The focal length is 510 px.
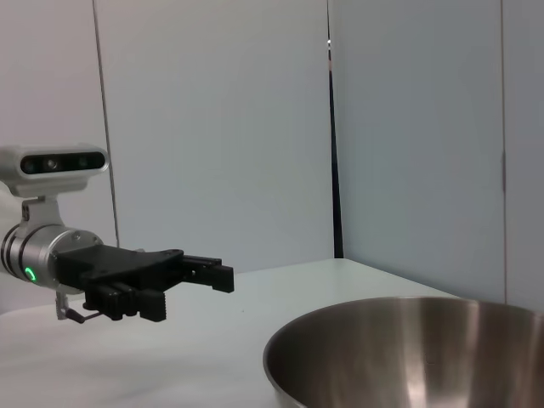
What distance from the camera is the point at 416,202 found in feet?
2.702

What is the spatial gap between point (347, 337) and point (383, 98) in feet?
1.783

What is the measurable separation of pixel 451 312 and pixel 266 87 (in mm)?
620

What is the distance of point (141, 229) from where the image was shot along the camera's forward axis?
0.883 metres

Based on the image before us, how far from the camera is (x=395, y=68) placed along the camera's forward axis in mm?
826

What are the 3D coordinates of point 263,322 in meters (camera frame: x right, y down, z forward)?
(-0.018, 0.157, 0.688)

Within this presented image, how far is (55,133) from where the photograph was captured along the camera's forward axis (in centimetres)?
80.3

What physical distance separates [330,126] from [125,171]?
39.8 centimetres

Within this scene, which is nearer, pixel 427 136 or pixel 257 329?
pixel 257 329

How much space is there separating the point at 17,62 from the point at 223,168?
1.181 feet

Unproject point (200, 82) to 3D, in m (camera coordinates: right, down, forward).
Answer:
(-0.133, -0.212, 0.887)

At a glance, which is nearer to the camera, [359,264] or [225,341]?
[225,341]

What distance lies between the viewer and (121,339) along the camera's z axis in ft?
2.134

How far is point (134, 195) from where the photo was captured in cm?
86.9

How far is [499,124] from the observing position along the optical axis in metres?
0.652

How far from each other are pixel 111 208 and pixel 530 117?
24.91 inches

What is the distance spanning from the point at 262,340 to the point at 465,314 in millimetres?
278

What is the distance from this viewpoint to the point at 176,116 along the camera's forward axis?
87.8 centimetres

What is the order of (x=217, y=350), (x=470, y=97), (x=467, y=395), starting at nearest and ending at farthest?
(x=467, y=395)
(x=217, y=350)
(x=470, y=97)

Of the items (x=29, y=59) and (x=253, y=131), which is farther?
(x=253, y=131)

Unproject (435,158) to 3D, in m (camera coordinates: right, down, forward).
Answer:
(0.234, -0.069, 0.766)

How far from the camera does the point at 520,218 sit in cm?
64.1

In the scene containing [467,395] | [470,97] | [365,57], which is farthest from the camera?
[365,57]
